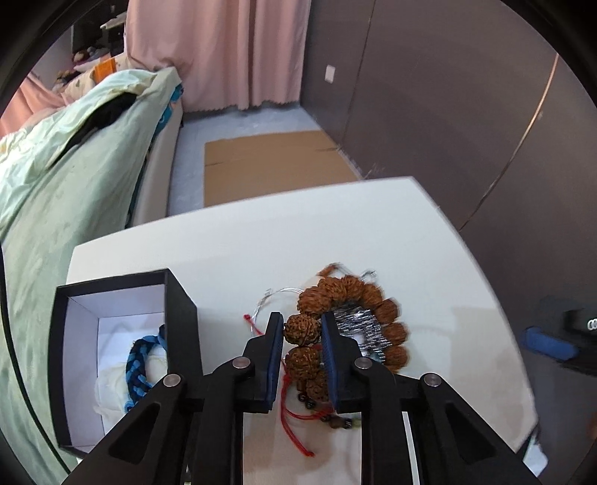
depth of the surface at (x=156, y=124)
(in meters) Approx. 0.560 m.
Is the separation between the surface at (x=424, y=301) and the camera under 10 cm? No.
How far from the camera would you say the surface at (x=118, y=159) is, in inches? Approx. 12.3 in.
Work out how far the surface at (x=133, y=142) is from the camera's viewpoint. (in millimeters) Approx. 385 mm.
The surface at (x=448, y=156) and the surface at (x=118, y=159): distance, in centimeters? Approx. 81.1 cm.
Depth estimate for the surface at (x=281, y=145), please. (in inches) Approx. 42.0 in.
